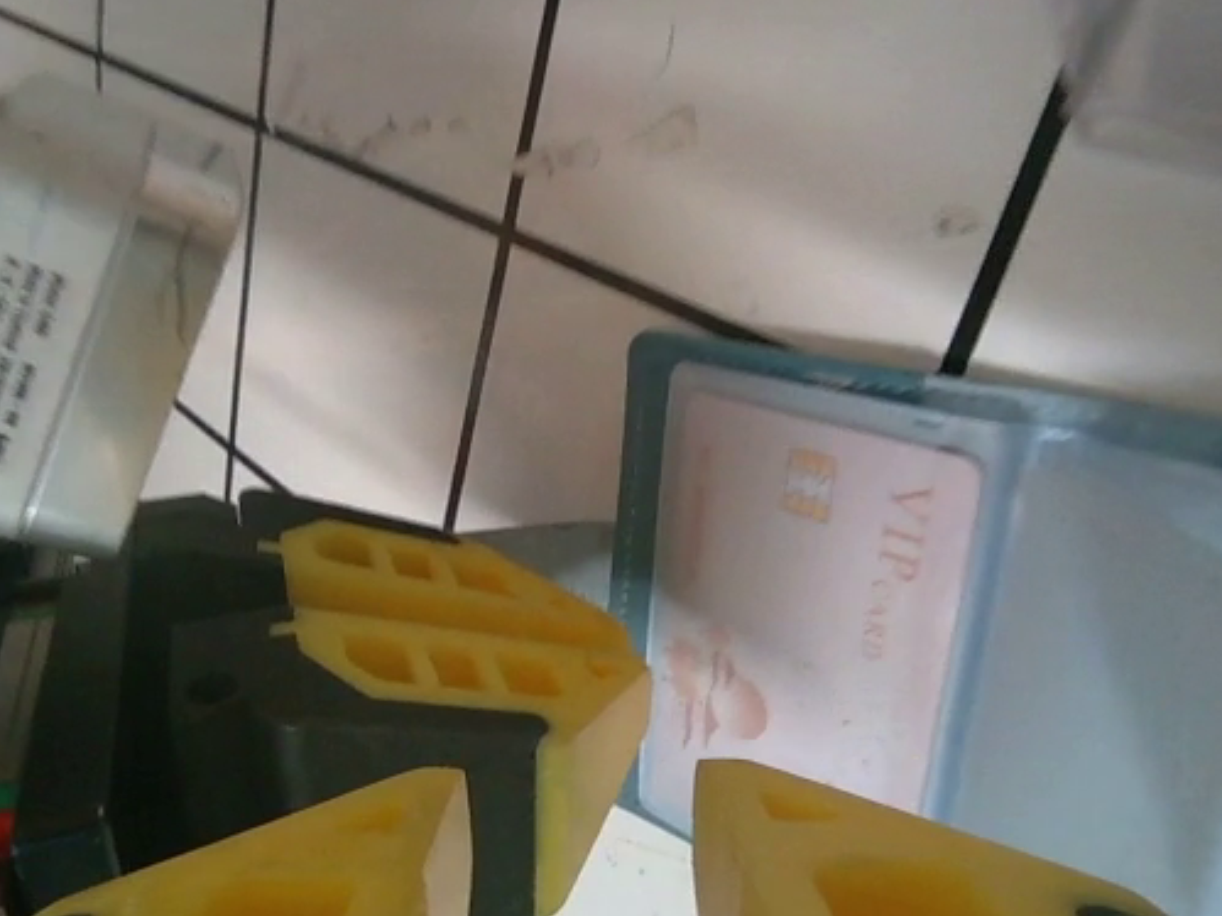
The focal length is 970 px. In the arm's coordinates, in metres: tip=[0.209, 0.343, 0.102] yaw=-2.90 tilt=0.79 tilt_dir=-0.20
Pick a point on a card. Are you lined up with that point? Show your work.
Card: at (816, 593)
Where the gripper would land if lowered straight down: (941, 600)
Gap right in the picture ≈ -0.022 m
Gap up in the picture ≈ -0.003 m
Picture right, in the arm's axes = (cos(yaw), sin(yaw)) = (cos(-2.90), sin(-2.90)) = (-0.971, -0.239)
Picture up, in the arm's axes = (-sin(yaw), cos(yaw)) = (0.239, -0.971)
Move = gap right * picture right + gap up * picture up = -0.022 * (-0.971, -0.239) + (-0.003) * (0.239, -0.971) = (0.021, 0.008) m
Target = tip + move = (0.209, 0.343) + (0.021, 0.008) = (0.230, 0.351) m
Length of the move = sqrt(0.021^2 + 0.008^2) = 0.022 m
Lined up (within 0.02 m)? 0.022 >= 0.02, so no
